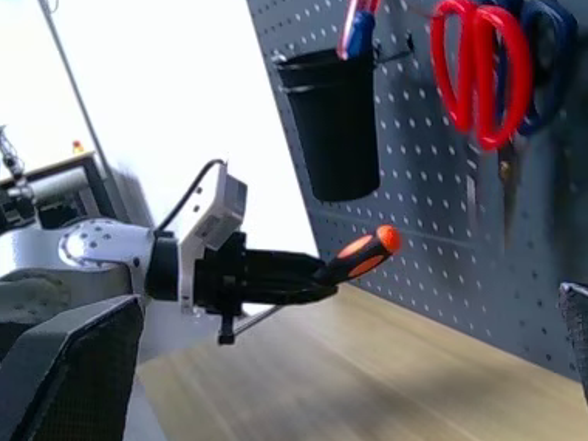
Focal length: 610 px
1. Distance of the spot at [581, 3] relative to the spot at [399, 146], in centimetres? Format: JSON
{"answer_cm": 23.2}
2. From where this photo was taken, how far away is the spot at [564, 23], in centimetres? Format: JSON
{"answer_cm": 34.4}
3. Depth of the spot at [568, 225] from the viewer, in centimetres? Format: JSON
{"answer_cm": 41.0}
4. Does the spot at [417, 191] or the spot at [581, 3] sit farther from the camera? Format: JSON
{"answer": "spot at [417, 191]"}
5. What's the camera depth reading for the spot at [110, 352], in centimetres? Format: JSON
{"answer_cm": 8.5}
6. From where the camera sits, does the spot at [231, 178] lie nearer than the spot at [399, 146]? Format: JSON
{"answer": true}
7. Distance, the spot at [231, 178] to the spot at [568, 225], in centimetres? Format: JSON
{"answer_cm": 23.5}
